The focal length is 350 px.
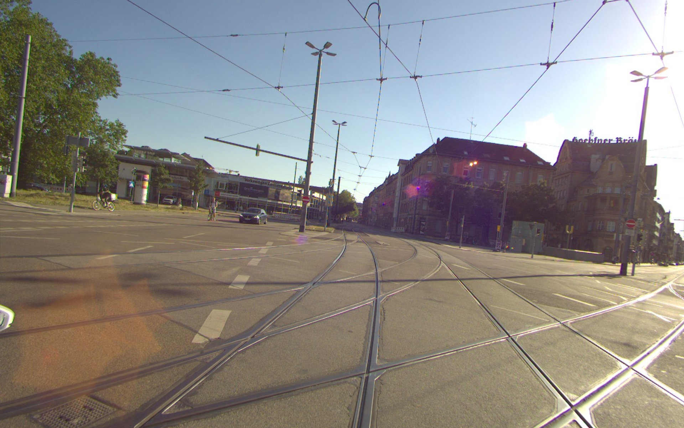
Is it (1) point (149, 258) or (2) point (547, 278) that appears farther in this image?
(2) point (547, 278)

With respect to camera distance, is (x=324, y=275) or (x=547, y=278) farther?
(x=547, y=278)

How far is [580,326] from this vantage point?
688 centimetres

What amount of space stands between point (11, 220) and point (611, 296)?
21.0m

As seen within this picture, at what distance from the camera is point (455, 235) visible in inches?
2403

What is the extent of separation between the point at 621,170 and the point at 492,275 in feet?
251

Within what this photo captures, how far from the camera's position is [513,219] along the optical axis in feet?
197

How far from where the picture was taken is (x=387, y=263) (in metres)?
13.7

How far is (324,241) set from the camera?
20.8 meters

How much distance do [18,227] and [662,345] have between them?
1593 centimetres

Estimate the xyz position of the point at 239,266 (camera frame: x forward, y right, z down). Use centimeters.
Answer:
(852, -253, 101)

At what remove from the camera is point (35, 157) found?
130ft

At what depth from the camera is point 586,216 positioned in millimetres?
73161

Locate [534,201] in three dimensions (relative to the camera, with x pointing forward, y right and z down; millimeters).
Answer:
(57153, 31060, -3469)

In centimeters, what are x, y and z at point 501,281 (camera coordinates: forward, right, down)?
(1262, 568, 198)

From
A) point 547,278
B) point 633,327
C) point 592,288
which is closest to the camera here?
point 633,327

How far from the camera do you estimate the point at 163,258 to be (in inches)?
332

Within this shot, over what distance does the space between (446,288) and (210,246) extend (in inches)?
299

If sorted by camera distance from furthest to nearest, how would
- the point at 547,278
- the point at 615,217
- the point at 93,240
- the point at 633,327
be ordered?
the point at 615,217 → the point at 547,278 → the point at 93,240 → the point at 633,327

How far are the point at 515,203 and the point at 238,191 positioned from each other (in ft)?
172

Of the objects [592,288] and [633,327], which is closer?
[633,327]

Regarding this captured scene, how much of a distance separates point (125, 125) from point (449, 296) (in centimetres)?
5105

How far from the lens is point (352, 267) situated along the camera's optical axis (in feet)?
36.1
